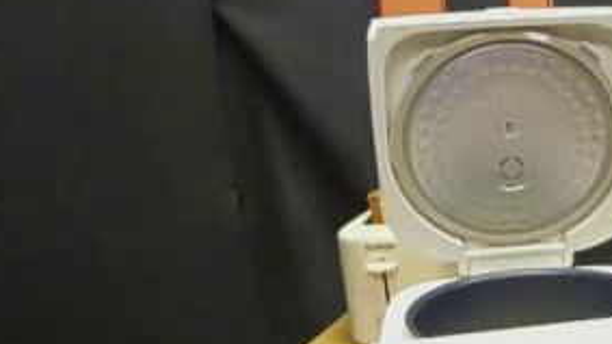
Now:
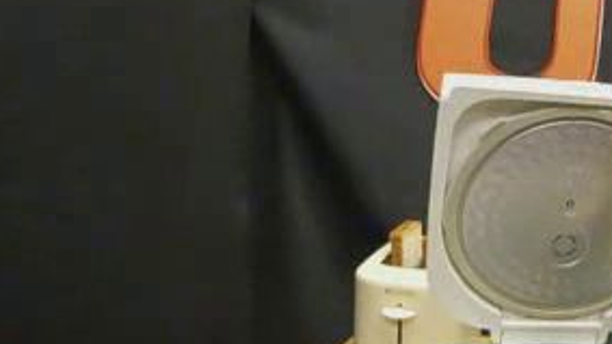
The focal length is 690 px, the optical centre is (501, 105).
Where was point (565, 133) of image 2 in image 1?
[492, 57]
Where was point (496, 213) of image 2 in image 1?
[441, 144]
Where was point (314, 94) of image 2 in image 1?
[287, 79]
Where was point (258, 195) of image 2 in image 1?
[250, 184]
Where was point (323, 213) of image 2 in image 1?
[313, 194]
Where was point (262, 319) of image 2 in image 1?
[269, 301]
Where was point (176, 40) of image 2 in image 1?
[148, 43]
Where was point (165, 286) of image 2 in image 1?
[172, 279]
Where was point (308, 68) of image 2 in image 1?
[278, 55]
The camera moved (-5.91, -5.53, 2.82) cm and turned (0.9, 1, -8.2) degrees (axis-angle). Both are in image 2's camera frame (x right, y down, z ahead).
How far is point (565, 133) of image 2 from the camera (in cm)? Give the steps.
In image 1: (492, 57)
Lens distortion: too large to triangulate
Depth ≈ 50.3 cm
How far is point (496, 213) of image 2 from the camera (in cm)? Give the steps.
In image 1: (441, 144)
Lens distortion: too large to triangulate
Depth ≈ 51.5 cm
